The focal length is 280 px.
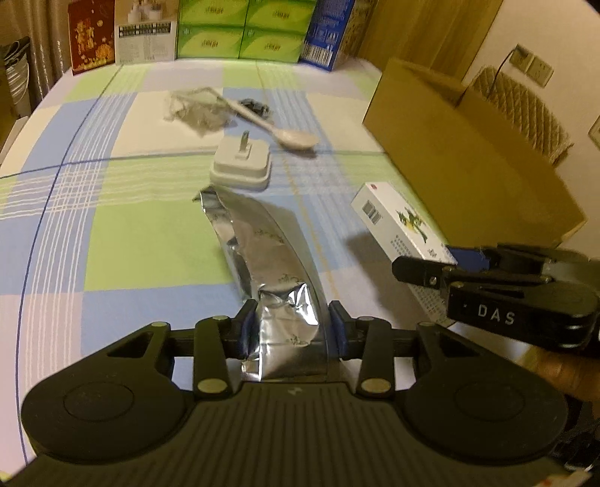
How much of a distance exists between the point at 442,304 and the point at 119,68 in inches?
25.19

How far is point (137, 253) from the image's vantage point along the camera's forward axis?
0.22 meters

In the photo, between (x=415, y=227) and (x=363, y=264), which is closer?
(x=415, y=227)

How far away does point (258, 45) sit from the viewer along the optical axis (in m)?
0.48

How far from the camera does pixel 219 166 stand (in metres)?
0.27

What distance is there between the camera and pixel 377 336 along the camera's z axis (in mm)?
88

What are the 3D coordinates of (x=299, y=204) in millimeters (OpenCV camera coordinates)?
(5, -35, 296)

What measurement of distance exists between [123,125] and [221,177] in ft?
0.61

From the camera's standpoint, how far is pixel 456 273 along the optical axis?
138 mm

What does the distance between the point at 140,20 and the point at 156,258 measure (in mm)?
480

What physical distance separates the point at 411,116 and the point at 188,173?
0.953 feet

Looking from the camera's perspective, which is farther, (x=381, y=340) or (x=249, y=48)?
(x=249, y=48)

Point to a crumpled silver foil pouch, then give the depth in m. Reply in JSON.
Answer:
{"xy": [262, 243], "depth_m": 0.129}

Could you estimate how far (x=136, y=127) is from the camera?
1.027 ft

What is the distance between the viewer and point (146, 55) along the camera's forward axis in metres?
0.41

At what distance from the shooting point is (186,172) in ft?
0.94

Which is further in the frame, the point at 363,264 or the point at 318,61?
the point at 318,61

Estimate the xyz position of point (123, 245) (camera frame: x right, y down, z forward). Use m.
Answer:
(-0.154, 0.007, 0.218)
